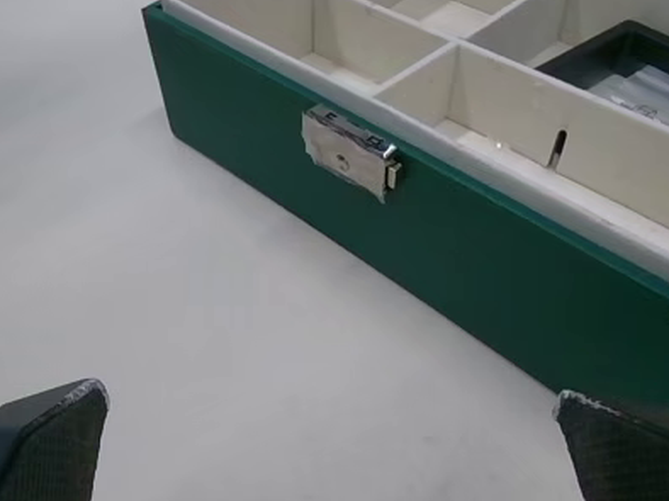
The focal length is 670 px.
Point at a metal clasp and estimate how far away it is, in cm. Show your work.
Pixel: (342, 146)
Endpoints: (336, 173), (363, 127)
Apparent span = √((363 − 336)² + (173 − 127)²) = 53 px
True span ≈ 1.7 cm
Distance = focal length × true span ÷ apparent span = 670 × 1.7 ÷ 53 = 21.5 cm
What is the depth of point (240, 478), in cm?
19.1
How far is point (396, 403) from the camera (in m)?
0.202
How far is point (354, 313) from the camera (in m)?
0.225
